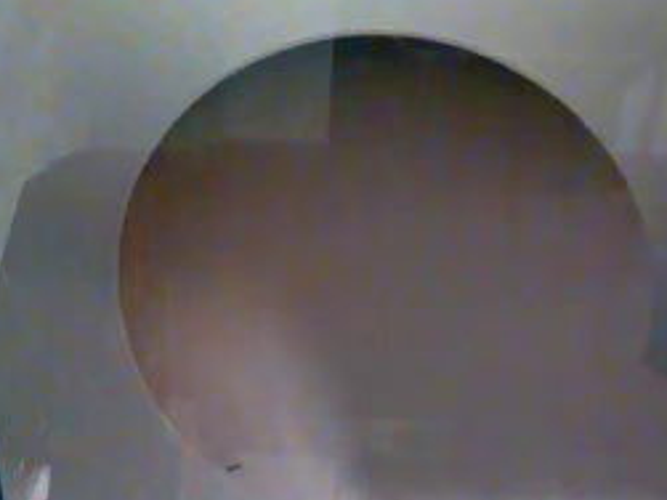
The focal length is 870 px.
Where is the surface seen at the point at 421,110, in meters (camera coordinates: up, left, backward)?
(0.011, -0.007, -0.069)

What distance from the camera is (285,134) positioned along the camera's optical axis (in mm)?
72

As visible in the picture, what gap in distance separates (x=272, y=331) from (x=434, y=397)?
0.052 feet

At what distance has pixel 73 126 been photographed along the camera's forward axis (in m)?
0.075

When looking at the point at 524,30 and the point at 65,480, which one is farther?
the point at 65,480

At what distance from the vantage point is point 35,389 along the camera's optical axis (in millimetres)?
88

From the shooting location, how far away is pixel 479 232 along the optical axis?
72 mm

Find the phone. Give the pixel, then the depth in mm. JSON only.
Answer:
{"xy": [389, 331], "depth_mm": 77}

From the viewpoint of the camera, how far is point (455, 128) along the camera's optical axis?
6.9 cm

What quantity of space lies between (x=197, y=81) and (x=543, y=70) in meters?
0.028

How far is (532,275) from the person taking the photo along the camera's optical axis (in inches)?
2.88

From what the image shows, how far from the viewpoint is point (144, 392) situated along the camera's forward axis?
0.082 m

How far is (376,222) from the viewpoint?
73mm

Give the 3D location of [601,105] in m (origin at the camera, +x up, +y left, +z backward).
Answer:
(0.012, -0.021, -0.067)
